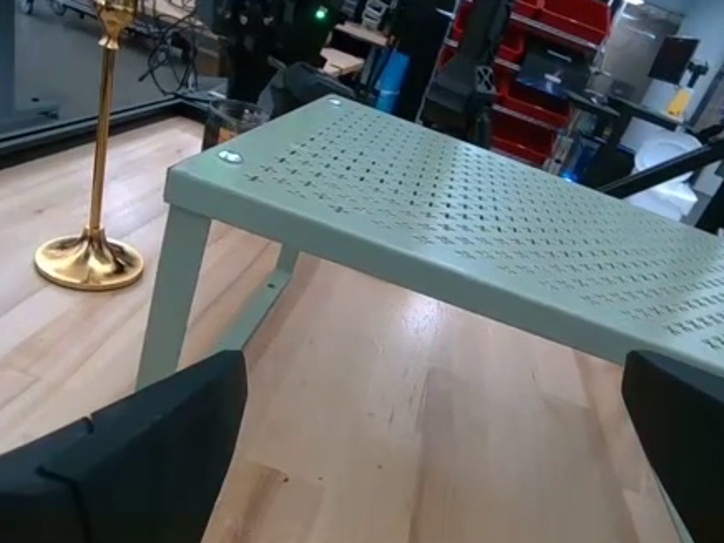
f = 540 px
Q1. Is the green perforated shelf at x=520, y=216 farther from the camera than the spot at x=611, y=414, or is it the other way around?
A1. spot at x=611, y=414

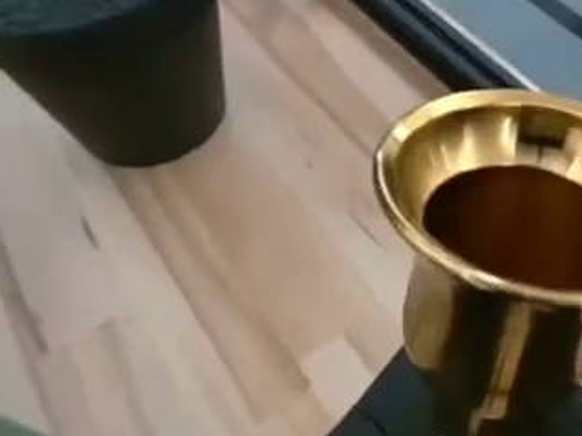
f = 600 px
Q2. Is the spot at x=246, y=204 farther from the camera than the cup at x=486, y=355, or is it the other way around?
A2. spot at x=246, y=204

